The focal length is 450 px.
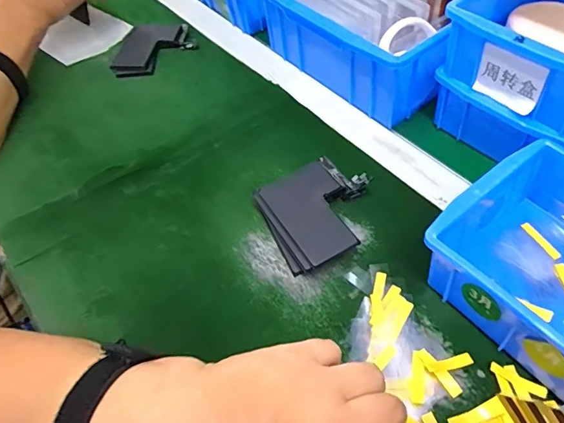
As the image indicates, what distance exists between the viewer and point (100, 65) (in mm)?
556

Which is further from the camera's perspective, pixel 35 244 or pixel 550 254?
pixel 35 244

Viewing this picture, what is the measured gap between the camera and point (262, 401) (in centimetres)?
19.8

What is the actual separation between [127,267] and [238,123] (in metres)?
0.182

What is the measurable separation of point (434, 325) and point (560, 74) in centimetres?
19.5

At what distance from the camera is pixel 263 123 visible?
0.451 meters

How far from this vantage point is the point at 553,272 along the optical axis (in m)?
0.309

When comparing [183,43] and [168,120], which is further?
[183,43]

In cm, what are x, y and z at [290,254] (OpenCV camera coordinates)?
(0.7, 3.3, 34.6)

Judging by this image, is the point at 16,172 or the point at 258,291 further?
the point at 16,172

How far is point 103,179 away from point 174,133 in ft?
0.267

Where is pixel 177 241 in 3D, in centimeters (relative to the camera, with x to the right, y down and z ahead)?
(-8.5, 2.5, 37.4)

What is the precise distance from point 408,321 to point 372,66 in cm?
22.7

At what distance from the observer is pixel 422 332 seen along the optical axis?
0.303 m

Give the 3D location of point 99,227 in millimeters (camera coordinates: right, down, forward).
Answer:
(-153, 13, 393)

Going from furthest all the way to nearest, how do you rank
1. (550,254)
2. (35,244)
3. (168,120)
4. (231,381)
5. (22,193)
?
(168,120) → (22,193) → (35,244) → (550,254) → (231,381)

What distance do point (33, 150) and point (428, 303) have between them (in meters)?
0.406

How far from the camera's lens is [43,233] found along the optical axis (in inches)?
15.42

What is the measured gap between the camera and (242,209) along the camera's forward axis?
386 mm

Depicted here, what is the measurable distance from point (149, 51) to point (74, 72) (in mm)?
95

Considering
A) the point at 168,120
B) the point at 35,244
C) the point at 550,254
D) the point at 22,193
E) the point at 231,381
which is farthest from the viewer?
the point at 168,120

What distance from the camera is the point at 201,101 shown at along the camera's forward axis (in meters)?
0.488

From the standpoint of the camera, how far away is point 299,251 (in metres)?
0.339
